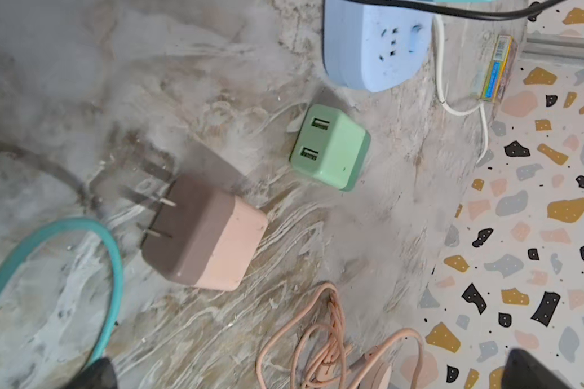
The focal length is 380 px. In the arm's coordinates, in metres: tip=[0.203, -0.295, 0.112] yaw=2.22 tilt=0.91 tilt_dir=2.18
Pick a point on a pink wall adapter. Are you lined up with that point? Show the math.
Pink wall adapter: at (199, 246)
Where the gripper would land, going straight down: (104, 219)
Gap right in the image ≈ 0.022 m
Gap up in the image ≈ -0.014 m
Image right, in the arm's axes = (cos(yaw), sin(yaw)) = (cos(2.22), sin(2.22)) = (-0.605, 0.797)
Image up, in the arm's axes = (-sin(yaw), cos(yaw)) = (-0.797, -0.605)
Move = gap right * image right + gap up * image up = 0.022 * (-0.605, 0.797) + (-0.014) * (-0.797, -0.605) = (-0.002, 0.026) m
Goal = tip + move = (0.203, -0.295) + (-0.002, 0.026) = (0.201, -0.269) m
Length of the move = sqrt((-0.002)^2 + 0.026^2) = 0.026 m
Lined up (within 0.02 m)? 0.026 >= 0.02, so no
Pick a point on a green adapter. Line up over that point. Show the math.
Green adapter: at (327, 157)
Where the gripper would land, going straight down: (104, 219)
Gap right in the image ≈ 0.114 m
Gap up in the image ≈ -0.014 m, after correcting for the viewing angle (in raw pixels, the point is above the landing spot)
Image right, in the arm's axes = (cos(yaw), sin(yaw)) = (cos(2.22), sin(2.22)) = (-0.605, 0.797)
Image up, in the arm's axes = (-sin(yaw), cos(yaw)) = (-0.797, -0.605)
Move = gap right * image right + gap up * image up = 0.114 * (-0.605, 0.797) + (-0.014) * (-0.797, -0.605) = (-0.058, 0.099) m
Goal = tip + move = (0.203, -0.295) + (-0.058, 0.099) = (0.145, -0.196) m
Length of the move = sqrt((-0.058)^2 + 0.099^2) = 0.115 m
Lined up before the move (within 0.02 m)? 0.115 >= 0.02, so no
